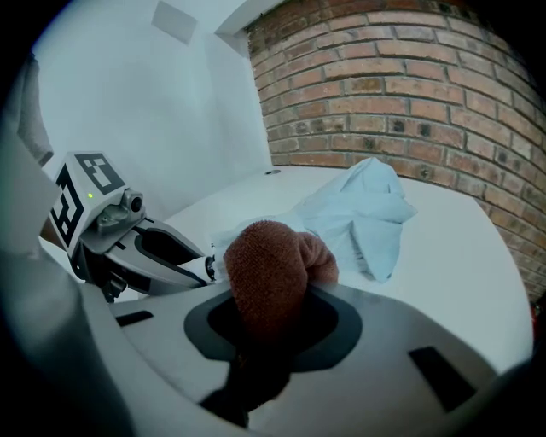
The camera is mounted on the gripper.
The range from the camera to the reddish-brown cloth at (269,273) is 68 millimeters.
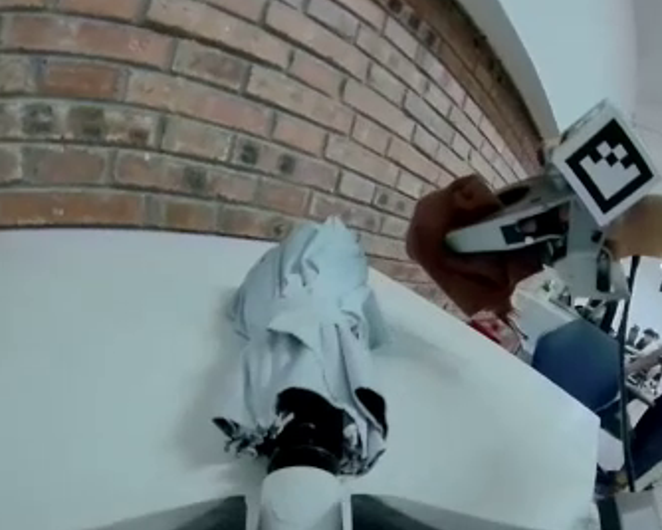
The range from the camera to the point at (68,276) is 244 millimeters.
